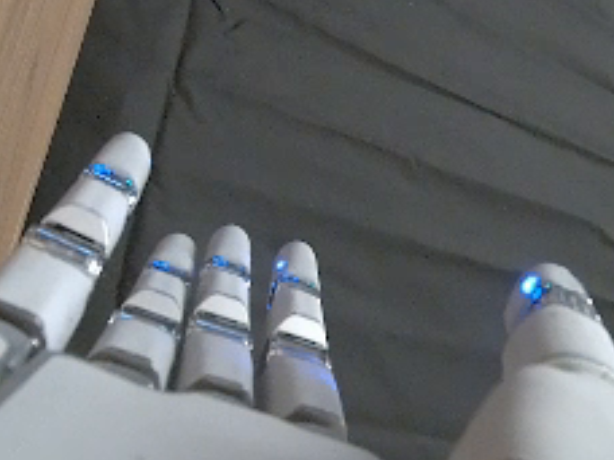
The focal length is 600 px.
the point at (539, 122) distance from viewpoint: 0.743m
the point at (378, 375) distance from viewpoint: 0.677m
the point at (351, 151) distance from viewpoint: 0.672m
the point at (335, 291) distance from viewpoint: 0.664m
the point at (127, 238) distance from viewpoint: 0.596m
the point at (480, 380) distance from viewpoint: 0.715m
